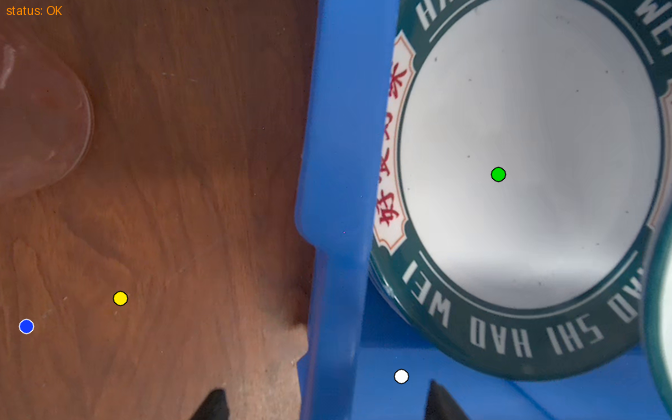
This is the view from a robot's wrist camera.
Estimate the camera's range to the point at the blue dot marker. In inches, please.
Approximately 6.9 inches.

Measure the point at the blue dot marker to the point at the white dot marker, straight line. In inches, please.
Best guess: 6.8 inches.

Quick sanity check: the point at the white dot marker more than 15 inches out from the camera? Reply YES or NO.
NO

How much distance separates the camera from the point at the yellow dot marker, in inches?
The camera is 7.2 inches from the point at the yellow dot marker.

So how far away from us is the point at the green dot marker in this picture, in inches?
The depth is 7.5 inches.

